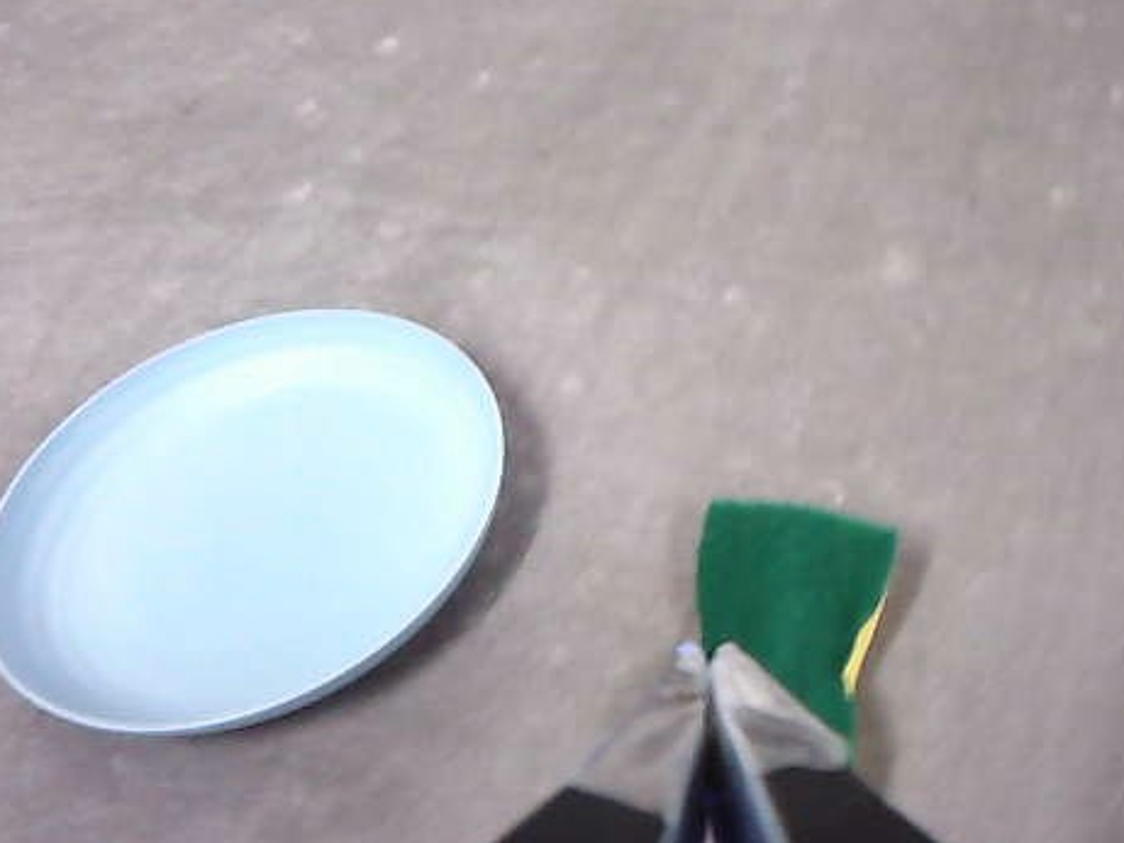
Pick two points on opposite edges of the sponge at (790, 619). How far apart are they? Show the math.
Physical span ≈ 6.2 cm
Endpoints: (696, 598), (874, 638)
Apparent span = sqrt((874 - 696)^2 + (638 - 598)^2) = 182 px
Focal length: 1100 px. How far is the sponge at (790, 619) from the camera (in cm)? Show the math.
Distance = focal length * physical span / apparent span = 1100 * 6.2 / 182 = 37.5 cm
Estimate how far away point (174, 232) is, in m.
0.585
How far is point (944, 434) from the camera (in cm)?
43.8
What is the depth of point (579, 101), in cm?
62.0
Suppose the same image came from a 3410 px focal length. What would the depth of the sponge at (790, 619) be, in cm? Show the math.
Distance = focal length * physical span / apparent span = 3410 * 6.2 / 182 = 116.2 cm
